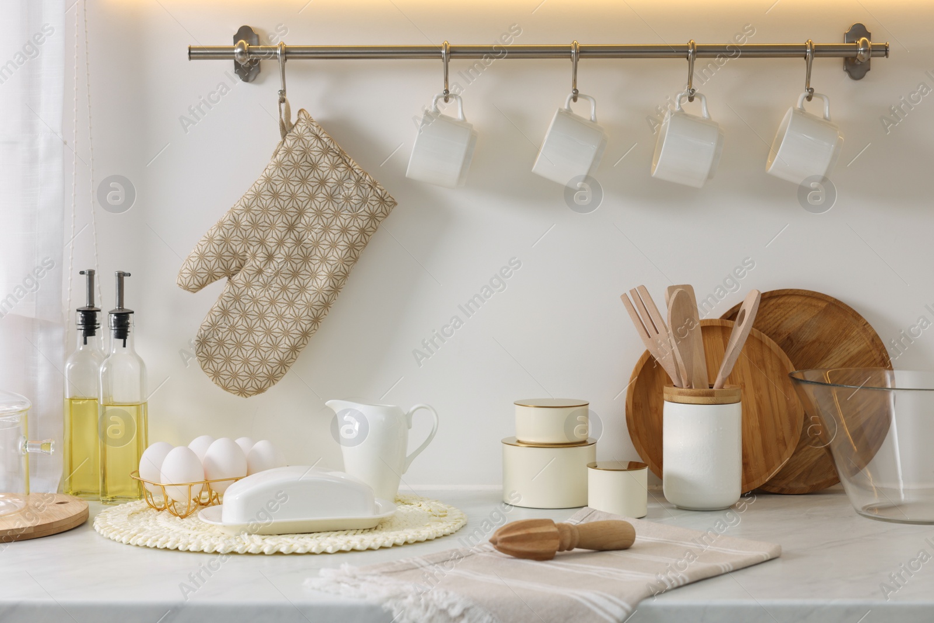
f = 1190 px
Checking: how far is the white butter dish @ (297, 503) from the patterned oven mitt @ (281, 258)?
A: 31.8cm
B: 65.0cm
A
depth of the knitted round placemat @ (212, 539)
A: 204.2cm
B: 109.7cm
B
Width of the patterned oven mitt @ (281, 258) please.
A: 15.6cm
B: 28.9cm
A
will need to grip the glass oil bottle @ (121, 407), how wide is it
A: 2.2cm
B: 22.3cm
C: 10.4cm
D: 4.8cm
D
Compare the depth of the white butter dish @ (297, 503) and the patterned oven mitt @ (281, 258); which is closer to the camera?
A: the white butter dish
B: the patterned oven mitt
A
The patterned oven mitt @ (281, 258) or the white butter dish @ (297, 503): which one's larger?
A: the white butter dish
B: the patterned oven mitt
B
